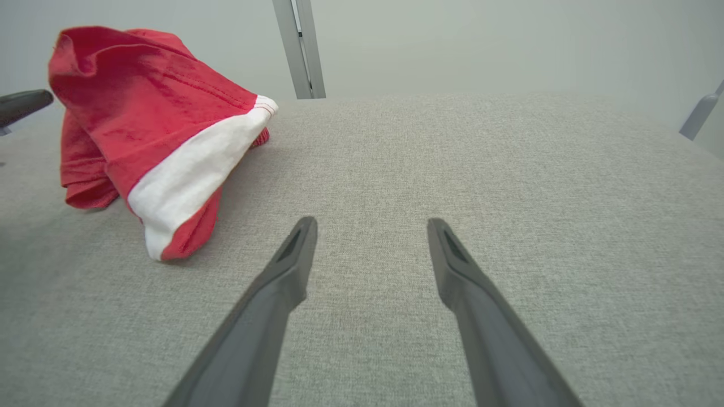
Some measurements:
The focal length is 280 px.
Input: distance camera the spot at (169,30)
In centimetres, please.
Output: It's 60.8 centimetres away.
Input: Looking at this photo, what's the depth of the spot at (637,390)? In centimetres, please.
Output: The spot at (637,390) sits about 11.8 centimetres away.
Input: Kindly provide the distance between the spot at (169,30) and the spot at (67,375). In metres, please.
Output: approx 0.723 metres
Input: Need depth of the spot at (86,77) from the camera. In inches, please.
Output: 6.7 inches or so.
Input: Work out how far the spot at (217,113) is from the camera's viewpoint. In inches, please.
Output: Roughly 8.1 inches from the viewpoint.
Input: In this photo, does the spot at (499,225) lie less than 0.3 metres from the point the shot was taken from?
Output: Yes
